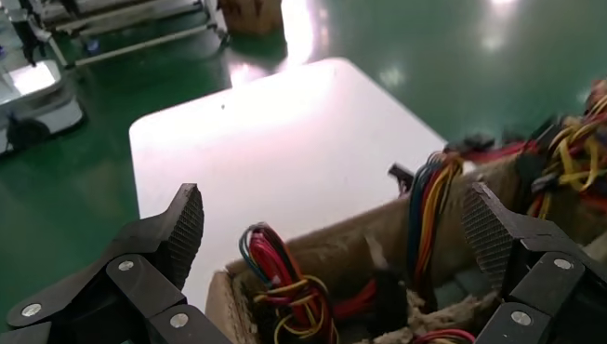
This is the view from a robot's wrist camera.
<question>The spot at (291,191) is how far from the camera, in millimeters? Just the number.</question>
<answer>724</answer>
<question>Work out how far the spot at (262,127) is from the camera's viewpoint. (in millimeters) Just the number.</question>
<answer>879</answer>
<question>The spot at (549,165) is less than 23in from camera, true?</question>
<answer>Yes</answer>
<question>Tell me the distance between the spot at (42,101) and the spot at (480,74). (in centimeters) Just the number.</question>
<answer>241.1</answer>
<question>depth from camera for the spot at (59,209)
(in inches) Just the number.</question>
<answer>74.3</answer>
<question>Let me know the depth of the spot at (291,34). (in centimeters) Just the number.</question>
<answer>293.0</answer>
